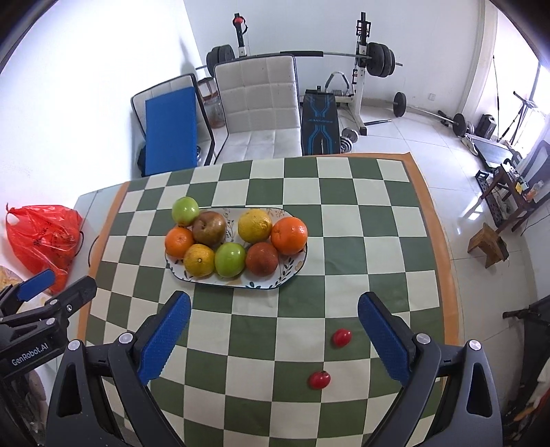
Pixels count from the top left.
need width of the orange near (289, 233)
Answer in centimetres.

6.2 cm

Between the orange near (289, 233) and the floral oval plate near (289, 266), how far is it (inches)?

2.5 in

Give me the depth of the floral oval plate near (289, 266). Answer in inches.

14.4 in

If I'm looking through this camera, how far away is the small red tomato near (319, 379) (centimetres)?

26.1 cm

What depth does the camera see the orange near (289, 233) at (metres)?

0.339 m

